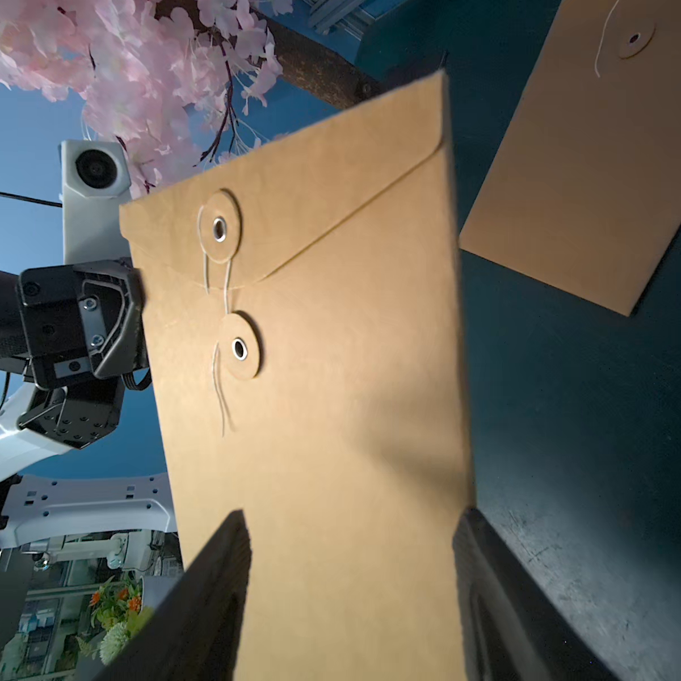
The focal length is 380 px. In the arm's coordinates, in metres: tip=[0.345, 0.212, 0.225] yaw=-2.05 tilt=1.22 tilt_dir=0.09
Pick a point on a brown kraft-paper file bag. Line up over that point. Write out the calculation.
Brown kraft-paper file bag: pixel (317, 383)
Where the gripper would land: (410, 535)
Error right in the image: about -0.015 m
Error up in the image: about 0.040 m
Image right, in the arm's axes = (cos(yaw), sin(yaw)) = (cos(-2.05), sin(-2.05)) = (-0.461, -0.887)
Image up, in the arm's axes = (-sin(yaw), cos(yaw)) = (0.887, -0.461)
Move = error right * image right + error up * image up = -0.015 * (-0.461, -0.887) + 0.040 * (0.887, -0.461) = (0.042, -0.005) m
Goal = tip + move = (0.345, 0.212) + (0.042, -0.005) = (0.387, 0.207) m
Distance to move = sqrt(0.042^2 + (-0.005)^2) = 0.042 m
Lined up to begin with (within 0.02 m)? 0.042 >= 0.02, so no
